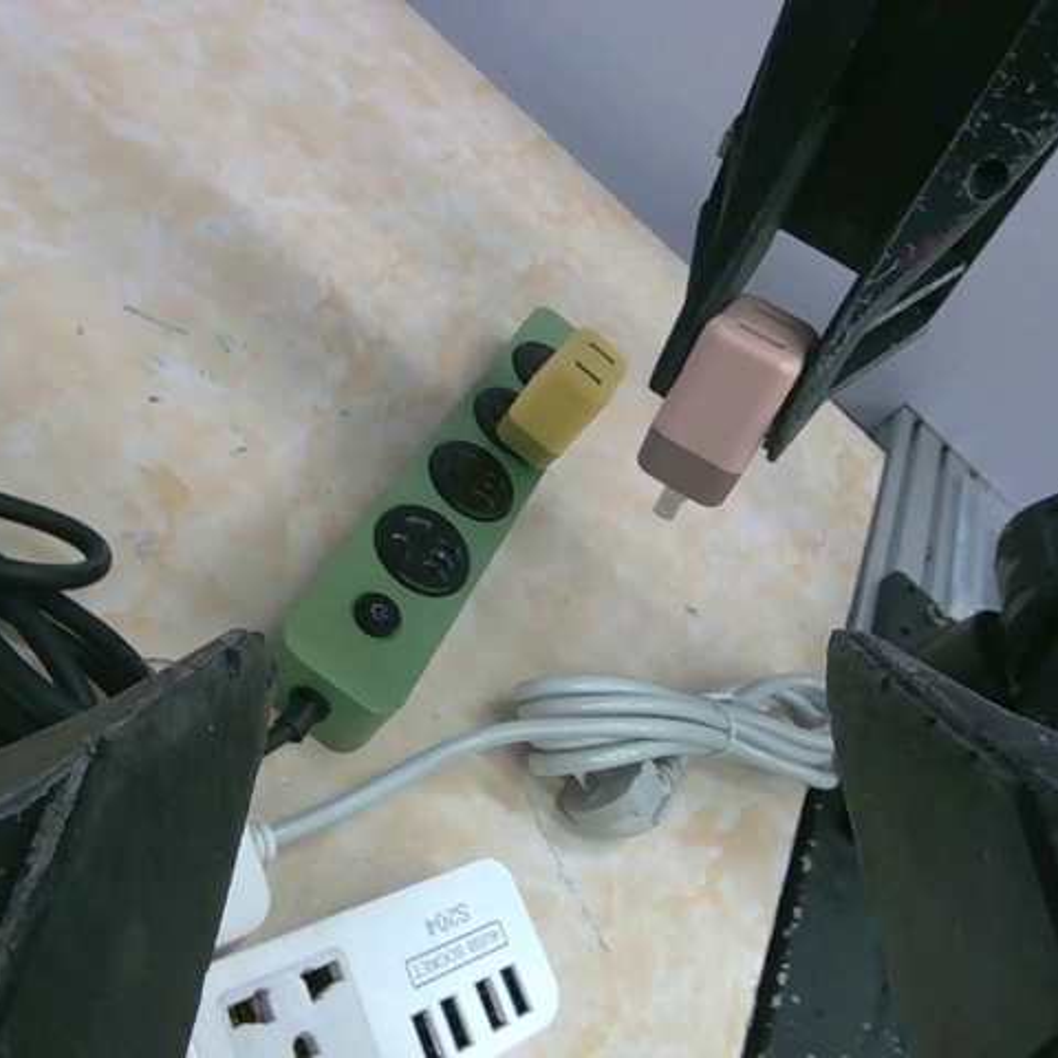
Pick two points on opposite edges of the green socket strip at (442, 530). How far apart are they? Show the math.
True size ≈ 4.5 cm
Opposite edges: (384, 492), (489, 561)
Size in pixels = sqrt((489 - 384)^2 + (561 - 492)^2) = 126 px
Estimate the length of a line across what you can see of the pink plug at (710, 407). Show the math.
True size ≈ 2.5 cm
Opposite edges: (674, 387), (763, 436)
Size in pixels = sqrt((763 - 674)^2 + (436 - 387)^2) = 102 px
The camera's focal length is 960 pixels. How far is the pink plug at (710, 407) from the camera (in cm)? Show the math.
Depth = focal length * true size / size in pixels = 960 * 2.5 / 102 = 23.5 cm
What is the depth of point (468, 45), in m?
0.712
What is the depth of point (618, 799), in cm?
32.3
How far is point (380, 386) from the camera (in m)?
0.410
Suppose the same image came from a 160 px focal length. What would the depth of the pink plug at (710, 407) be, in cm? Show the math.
Depth = focal length * true size / size in pixels = 160 * 2.5 / 102 = 3.9 cm
